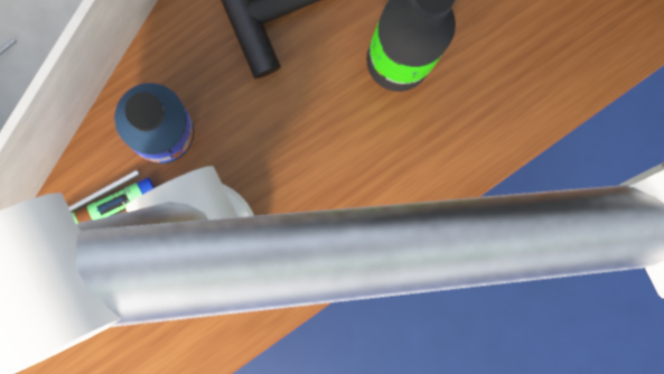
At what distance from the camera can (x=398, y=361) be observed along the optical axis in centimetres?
183.4

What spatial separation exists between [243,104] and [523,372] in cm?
106.4

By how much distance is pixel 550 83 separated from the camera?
0.971m

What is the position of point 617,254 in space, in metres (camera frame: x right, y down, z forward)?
(0.194, 0.046, 0.707)

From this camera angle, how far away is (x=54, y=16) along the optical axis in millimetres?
950

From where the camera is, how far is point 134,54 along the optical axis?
95.4 centimetres

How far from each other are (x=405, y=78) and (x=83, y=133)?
11.73 inches

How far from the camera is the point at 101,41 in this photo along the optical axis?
2.833 ft

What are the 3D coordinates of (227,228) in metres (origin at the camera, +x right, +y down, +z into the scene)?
(-0.064, 0.026, 0.634)

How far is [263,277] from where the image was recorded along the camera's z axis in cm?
62.9

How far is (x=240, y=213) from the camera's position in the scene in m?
0.912

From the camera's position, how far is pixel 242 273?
0.624 m

